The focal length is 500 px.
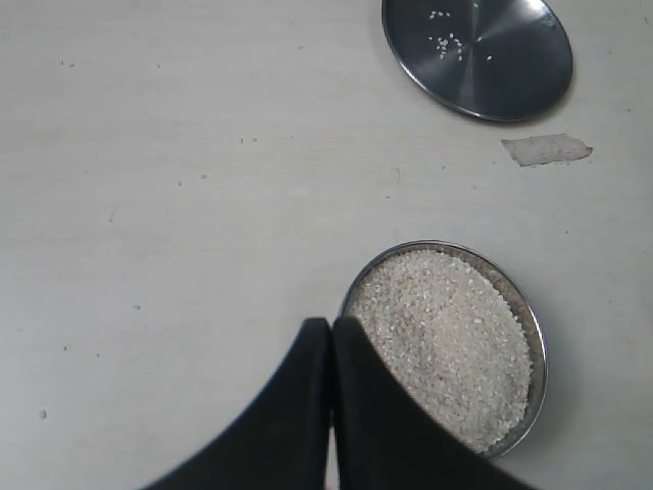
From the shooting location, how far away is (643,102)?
533mm

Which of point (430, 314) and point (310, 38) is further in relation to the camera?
point (310, 38)

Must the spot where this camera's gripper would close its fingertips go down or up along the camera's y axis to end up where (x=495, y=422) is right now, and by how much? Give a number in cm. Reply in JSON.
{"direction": "down", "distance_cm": 9.2}

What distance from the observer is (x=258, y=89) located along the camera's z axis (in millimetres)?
444

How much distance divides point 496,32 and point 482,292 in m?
0.308

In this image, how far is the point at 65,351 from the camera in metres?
0.334

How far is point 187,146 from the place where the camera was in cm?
40.9

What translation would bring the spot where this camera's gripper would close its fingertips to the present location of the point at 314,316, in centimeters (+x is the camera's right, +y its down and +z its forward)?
(-0.9, 3.9, 25.5)

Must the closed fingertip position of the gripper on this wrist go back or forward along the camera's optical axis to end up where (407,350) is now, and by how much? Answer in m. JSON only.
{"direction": "forward", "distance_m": 0.212}

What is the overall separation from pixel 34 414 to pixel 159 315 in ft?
0.305

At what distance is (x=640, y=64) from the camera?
0.554 metres

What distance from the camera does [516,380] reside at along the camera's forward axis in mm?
327

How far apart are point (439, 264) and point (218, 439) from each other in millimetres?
298

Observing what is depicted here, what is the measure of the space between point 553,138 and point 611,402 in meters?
0.241

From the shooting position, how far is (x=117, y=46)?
1.419 ft

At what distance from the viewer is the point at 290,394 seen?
0.269ft

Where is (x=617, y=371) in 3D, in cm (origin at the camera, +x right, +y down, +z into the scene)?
(23.4, 11.9, 40.4)

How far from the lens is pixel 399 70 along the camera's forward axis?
485 mm

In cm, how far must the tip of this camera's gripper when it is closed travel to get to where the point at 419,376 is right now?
22.4

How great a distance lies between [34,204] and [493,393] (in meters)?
0.342

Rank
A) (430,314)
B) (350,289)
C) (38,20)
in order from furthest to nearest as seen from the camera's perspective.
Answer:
(38,20)
(430,314)
(350,289)

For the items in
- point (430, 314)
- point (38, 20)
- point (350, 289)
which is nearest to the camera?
point (350, 289)

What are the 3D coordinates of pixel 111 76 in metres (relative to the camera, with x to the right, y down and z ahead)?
(-0.176, -0.121, 0.420)

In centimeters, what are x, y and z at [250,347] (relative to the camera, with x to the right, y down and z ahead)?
(-5.3, 8.9, 35.7)

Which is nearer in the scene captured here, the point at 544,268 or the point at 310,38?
the point at 544,268

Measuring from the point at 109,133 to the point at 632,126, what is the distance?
0.497 m

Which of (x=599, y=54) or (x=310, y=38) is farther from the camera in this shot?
(x=599, y=54)
